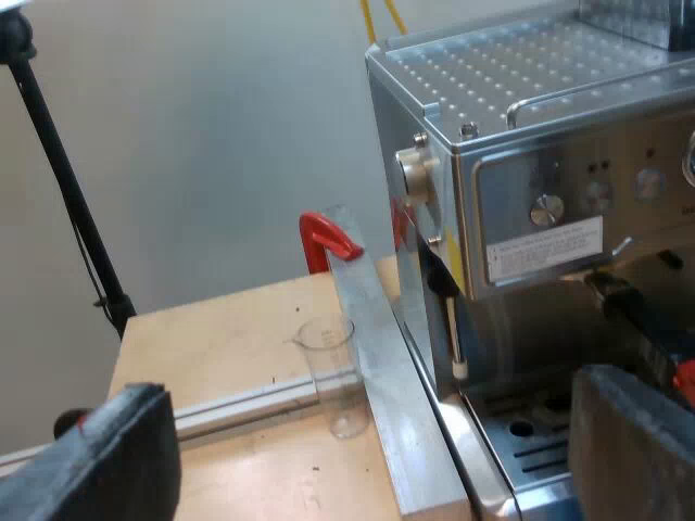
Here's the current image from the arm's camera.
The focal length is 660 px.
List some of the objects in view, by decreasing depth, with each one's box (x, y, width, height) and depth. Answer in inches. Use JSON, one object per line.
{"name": "red clamp", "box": [299, 212, 65, 62], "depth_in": 33.3}
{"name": "black stand", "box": [0, 9, 136, 329], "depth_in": 32.1}
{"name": "metal bar", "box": [0, 377, 319, 101], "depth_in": 25.4}
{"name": "clear glass beaker", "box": [293, 315, 76, 124], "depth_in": 24.2}
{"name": "metal bar", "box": [324, 206, 148, 314], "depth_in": 19.7}
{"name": "silver espresso machine", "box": [366, 0, 329, 521], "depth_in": 13.9}
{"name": "metal bar", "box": [506, 59, 189, 71], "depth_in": 13.8}

